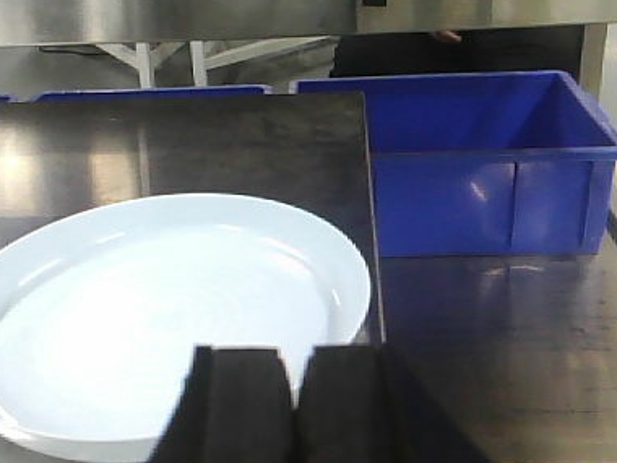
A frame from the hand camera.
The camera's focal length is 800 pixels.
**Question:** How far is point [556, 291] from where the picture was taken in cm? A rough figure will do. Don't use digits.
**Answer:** ninety-four centimetres

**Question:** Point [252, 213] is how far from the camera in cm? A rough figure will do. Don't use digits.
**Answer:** forty-two centimetres

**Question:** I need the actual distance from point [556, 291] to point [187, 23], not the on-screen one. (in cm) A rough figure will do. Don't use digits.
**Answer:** fifty-six centimetres

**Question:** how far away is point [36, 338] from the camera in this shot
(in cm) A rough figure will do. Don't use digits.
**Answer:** thirty-six centimetres

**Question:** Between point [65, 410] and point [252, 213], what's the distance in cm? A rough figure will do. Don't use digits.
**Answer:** fifteen centimetres

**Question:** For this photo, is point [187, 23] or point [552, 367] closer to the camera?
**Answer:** point [187, 23]

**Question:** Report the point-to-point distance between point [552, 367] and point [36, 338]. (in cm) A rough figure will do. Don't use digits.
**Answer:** sixty-nine centimetres

